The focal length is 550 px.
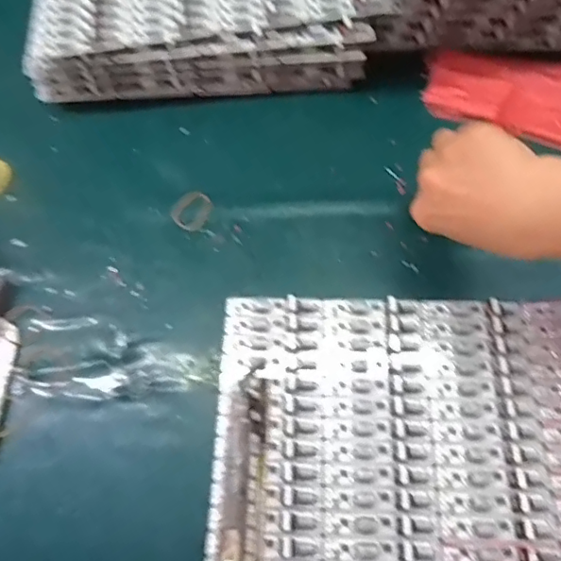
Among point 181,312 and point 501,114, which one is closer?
point 181,312

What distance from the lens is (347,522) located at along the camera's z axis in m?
0.373

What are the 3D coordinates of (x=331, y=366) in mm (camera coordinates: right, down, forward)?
(38, 64, 414)

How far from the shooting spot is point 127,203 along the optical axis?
48.4 centimetres

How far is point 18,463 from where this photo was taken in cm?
39.8

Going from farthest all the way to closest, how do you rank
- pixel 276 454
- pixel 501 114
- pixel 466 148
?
pixel 501 114
pixel 276 454
pixel 466 148

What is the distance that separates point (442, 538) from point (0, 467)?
30.4cm

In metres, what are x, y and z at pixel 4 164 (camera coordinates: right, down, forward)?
(-0.250, -0.105, 0.498)

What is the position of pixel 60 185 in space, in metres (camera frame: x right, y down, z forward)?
(-0.196, -0.085, 0.491)

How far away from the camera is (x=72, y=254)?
466 millimetres

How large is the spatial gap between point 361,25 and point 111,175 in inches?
10.05

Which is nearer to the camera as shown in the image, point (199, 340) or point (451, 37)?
point (199, 340)

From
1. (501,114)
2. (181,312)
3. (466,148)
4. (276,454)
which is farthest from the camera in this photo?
(501,114)

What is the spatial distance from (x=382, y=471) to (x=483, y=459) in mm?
68

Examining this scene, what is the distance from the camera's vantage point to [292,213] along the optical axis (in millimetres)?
467

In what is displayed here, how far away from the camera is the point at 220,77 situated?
1.655 ft

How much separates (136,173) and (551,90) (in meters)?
0.387

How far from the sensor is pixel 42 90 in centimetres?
50.3

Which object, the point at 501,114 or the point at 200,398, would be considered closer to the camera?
the point at 200,398

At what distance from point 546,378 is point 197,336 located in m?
0.258

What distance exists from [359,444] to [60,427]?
214 mm

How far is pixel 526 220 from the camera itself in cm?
32.0

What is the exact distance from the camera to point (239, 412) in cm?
27.3
